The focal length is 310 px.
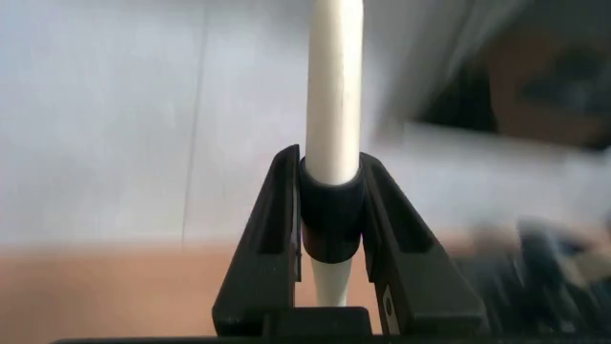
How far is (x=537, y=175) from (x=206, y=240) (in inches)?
48.61

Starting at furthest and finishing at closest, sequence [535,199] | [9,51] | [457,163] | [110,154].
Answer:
1. [535,199]
2. [457,163]
3. [110,154]
4. [9,51]

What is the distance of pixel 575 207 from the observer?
1.39 m

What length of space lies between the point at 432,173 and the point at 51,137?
956 mm

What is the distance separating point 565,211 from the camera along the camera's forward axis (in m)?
1.38

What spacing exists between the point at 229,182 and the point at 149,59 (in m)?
0.30

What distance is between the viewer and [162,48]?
54.2 centimetres

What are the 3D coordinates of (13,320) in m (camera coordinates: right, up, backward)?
(-0.471, -0.236, -0.494)

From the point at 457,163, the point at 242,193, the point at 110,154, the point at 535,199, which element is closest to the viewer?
the point at 110,154

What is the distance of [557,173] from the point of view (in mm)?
1224

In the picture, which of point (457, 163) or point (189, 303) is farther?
point (457, 163)

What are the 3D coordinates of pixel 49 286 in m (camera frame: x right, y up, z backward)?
(-0.470, -0.204, -0.560)

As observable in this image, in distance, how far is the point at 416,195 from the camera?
3.223ft

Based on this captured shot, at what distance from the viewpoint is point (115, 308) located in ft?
1.85

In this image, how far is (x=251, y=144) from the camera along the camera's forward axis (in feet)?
2.27

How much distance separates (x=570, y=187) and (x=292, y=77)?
1.36 metres

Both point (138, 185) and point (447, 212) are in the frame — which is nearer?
point (138, 185)

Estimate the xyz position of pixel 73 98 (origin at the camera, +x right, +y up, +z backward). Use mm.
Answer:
(-402, 133, -531)

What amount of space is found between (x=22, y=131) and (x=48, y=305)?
30.6 cm

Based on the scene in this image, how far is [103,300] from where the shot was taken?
0.57 metres

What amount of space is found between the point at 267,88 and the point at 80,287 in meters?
0.53

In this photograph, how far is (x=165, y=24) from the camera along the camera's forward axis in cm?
52.7
